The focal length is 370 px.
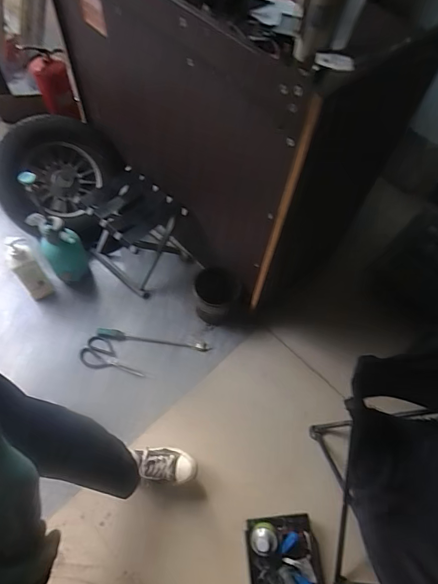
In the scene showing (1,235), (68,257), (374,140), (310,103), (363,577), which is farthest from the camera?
(1,235)

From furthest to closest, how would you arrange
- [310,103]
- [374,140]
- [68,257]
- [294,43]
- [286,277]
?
[286,277] > [68,257] > [374,140] > [294,43] > [310,103]

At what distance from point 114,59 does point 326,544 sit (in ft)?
4.924

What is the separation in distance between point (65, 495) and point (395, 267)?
1437 millimetres

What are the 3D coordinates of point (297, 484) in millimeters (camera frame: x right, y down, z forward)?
(230, 563, 1092)

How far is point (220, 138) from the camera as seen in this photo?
48.11 inches

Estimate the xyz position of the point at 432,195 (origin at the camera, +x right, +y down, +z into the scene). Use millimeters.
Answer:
(885, -398, 1567)

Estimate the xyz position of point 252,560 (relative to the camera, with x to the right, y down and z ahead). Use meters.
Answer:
(0.089, 0.715, 0.992)

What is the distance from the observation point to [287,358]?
1.300 meters

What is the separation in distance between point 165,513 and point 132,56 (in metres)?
1.278

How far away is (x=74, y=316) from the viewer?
4.438 feet

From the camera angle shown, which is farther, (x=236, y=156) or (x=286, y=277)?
(x=286, y=277)

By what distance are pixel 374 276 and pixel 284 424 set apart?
0.793m

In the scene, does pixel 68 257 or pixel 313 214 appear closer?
pixel 68 257

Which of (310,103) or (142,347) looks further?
(142,347)

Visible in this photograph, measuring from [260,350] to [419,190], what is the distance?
1030mm

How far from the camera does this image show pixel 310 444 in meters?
1.156

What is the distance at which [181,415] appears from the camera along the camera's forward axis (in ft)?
3.999

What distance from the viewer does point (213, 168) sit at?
1.411 metres

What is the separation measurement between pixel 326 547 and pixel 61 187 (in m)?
1.457

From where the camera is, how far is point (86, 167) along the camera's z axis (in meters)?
1.442

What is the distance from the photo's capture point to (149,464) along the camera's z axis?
104.0 centimetres

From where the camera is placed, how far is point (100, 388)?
4.064 feet
